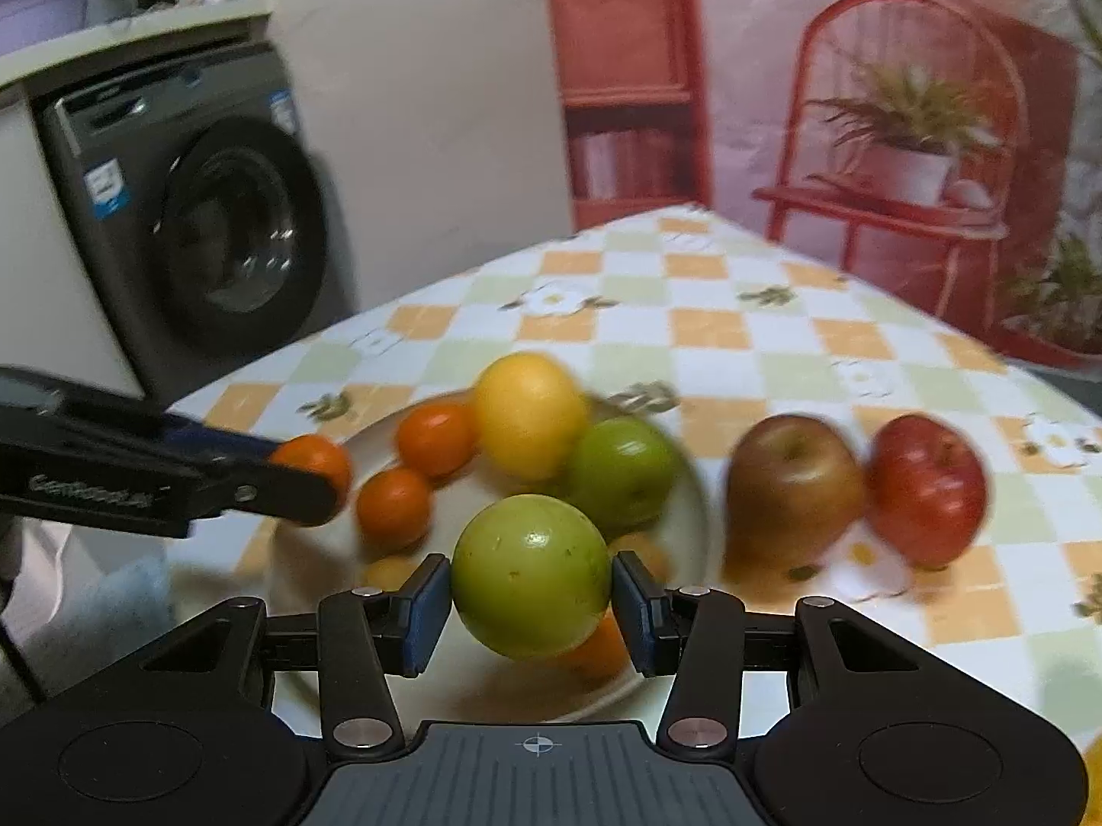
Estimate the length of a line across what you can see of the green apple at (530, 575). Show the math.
Real size ≈ 4.1 cm
Endpoints: (530, 494), (530, 658)
Size in the image = 658 - 494 = 164 px
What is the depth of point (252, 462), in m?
0.172
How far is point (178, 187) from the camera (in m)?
0.749
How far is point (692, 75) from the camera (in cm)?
64.9
